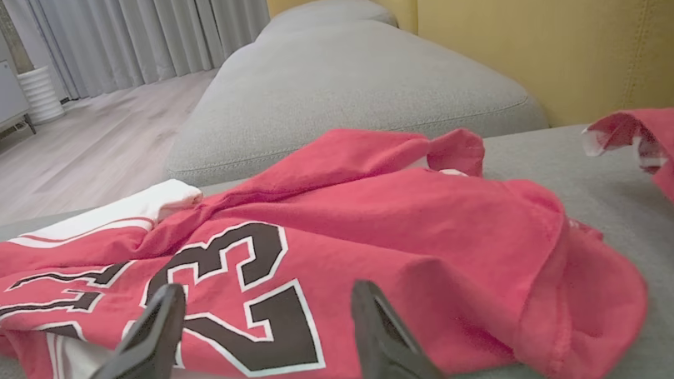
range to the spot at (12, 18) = 114 inches
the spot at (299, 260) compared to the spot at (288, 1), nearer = the spot at (299, 260)
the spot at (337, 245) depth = 7 inches
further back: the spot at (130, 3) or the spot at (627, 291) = the spot at (130, 3)
